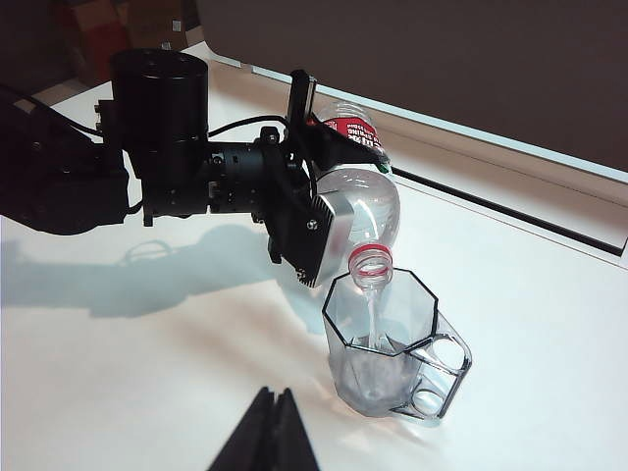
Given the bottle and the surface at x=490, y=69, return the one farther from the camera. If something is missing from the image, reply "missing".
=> the surface at x=490, y=69
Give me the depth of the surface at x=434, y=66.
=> 24.6 inches
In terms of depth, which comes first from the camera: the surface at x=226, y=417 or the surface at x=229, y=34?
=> the surface at x=226, y=417
